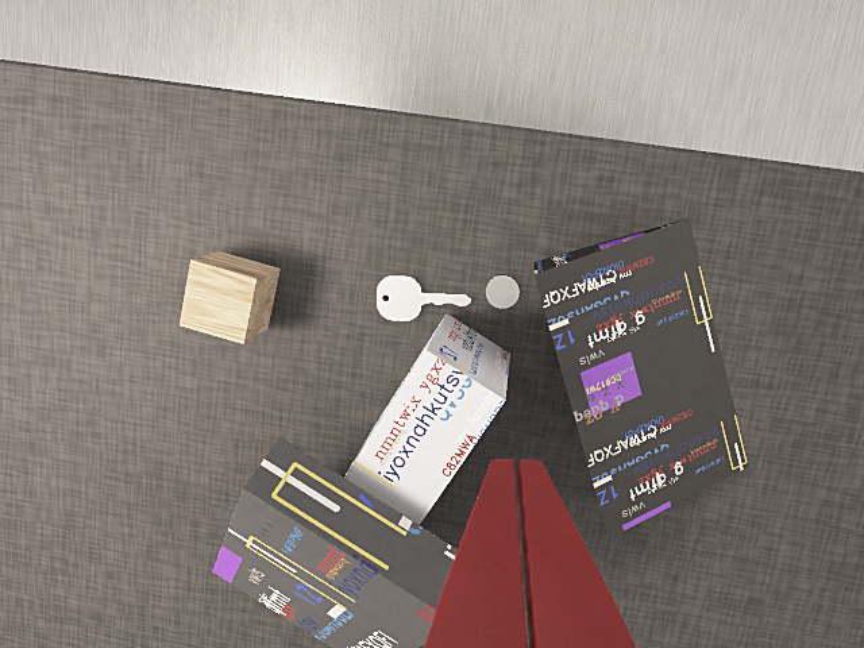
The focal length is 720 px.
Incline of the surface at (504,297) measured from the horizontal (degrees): 0°
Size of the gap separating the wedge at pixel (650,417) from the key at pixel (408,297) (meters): 0.039 metres
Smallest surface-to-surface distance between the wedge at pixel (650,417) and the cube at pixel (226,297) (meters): 0.147 metres
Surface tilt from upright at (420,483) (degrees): 90°
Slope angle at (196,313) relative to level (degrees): 0°
